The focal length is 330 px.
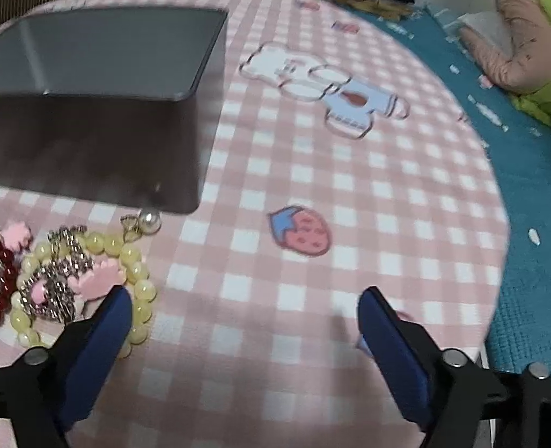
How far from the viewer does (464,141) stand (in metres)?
0.233

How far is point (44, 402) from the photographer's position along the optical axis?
0.051 metres

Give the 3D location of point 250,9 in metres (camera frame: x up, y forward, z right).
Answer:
(0.237, 0.313, -0.023)

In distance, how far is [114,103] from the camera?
0.101m

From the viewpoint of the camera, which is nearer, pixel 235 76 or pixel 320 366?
pixel 320 366

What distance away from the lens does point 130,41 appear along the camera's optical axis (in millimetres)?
123

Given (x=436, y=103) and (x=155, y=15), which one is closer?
(x=155, y=15)

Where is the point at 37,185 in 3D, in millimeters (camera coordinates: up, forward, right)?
(19, 140, -123)

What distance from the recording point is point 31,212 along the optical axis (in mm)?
139

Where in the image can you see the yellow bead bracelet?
(136, 277)

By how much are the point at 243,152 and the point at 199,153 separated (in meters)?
0.051

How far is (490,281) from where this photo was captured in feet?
0.531

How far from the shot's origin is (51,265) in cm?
12.2

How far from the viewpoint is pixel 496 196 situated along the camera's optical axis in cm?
20.3

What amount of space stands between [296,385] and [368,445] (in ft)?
0.135

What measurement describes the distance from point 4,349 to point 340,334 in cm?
14.9

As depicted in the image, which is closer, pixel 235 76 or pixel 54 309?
pixel 54 309

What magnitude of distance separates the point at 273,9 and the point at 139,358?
364mm

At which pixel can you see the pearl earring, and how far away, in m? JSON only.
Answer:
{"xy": [151, 220], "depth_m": 0.146}
